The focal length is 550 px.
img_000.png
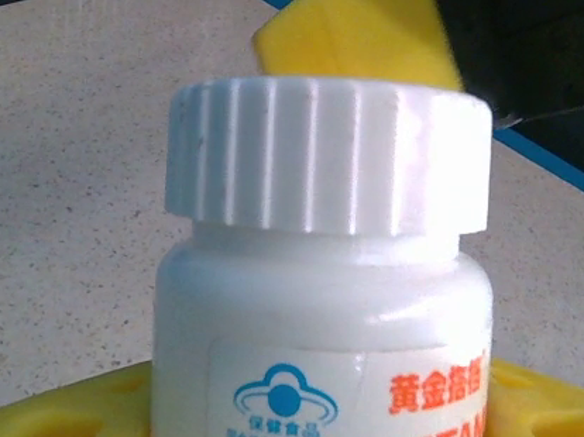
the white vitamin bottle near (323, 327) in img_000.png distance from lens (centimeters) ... 5.3
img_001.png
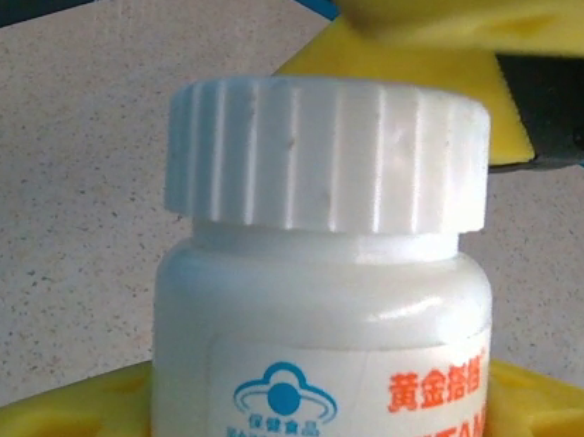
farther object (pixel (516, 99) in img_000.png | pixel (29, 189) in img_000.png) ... pixel (29, 189) in img_000.png
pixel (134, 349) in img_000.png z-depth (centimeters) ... 33.8
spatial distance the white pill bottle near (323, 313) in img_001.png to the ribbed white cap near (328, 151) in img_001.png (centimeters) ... 1.5
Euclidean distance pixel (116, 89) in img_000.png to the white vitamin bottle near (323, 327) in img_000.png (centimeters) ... 49.2
